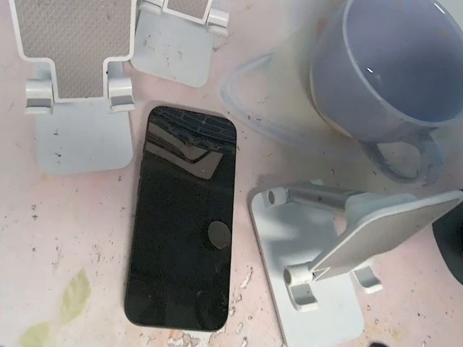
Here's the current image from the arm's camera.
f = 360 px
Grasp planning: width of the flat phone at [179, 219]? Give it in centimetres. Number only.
7
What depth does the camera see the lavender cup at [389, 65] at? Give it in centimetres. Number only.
33
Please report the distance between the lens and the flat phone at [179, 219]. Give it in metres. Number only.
0.26
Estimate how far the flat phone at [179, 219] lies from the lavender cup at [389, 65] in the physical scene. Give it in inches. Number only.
9
